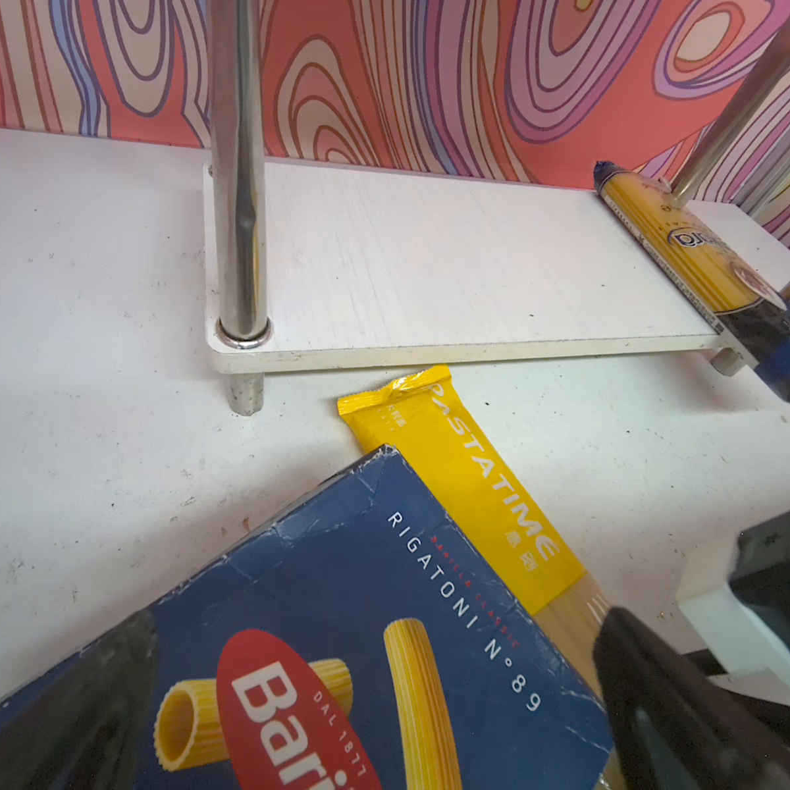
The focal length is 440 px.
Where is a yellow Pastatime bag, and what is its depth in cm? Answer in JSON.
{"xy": [411, 415], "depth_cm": 28.5}
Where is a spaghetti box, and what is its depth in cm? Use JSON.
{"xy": [345, 659], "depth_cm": 16.1}
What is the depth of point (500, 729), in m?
0.16
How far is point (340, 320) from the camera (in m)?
0.27
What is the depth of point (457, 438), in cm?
28.0
